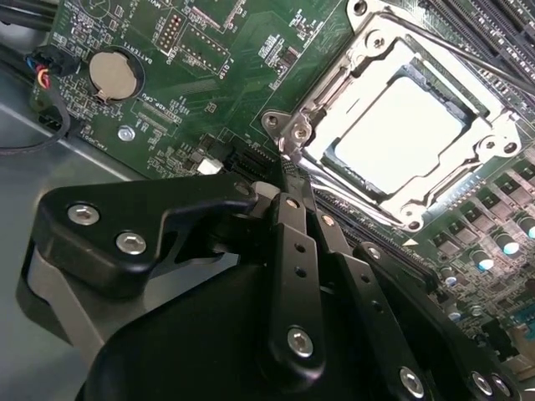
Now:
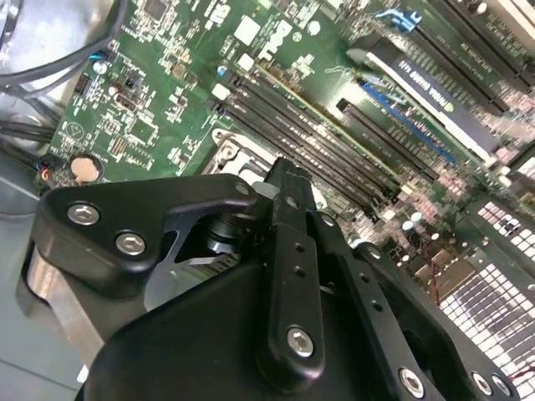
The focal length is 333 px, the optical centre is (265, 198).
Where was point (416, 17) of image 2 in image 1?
out of view
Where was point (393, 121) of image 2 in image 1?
out of view
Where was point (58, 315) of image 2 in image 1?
on the gripper
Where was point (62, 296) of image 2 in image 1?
on the gripper
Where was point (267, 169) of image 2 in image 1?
[439, 78]
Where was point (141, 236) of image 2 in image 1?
on the gripper
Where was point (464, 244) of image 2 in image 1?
out of view
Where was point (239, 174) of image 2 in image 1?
[388, 86]
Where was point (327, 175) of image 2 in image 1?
out of view
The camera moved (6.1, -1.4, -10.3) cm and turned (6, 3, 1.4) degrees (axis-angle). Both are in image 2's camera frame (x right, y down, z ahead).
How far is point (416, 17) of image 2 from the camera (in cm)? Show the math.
Same point in image 1: out of view, so can't triangulate
Estimated depth ≈ 19.4 cm
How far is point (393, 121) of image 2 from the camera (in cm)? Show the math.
Same point in image 1: out of view, so can't triangulate
Estimated depth ≈ 23.2 cm
